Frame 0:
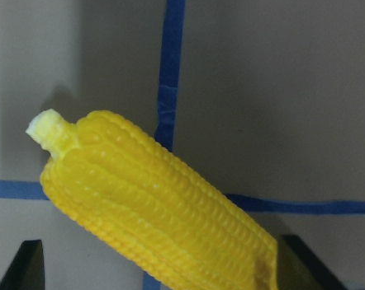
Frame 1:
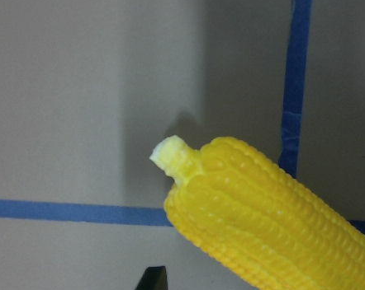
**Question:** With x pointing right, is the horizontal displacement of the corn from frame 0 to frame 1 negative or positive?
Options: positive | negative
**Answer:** positive

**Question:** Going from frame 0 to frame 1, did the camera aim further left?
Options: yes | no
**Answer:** yes

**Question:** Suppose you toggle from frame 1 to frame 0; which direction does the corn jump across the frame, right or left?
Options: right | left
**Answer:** left

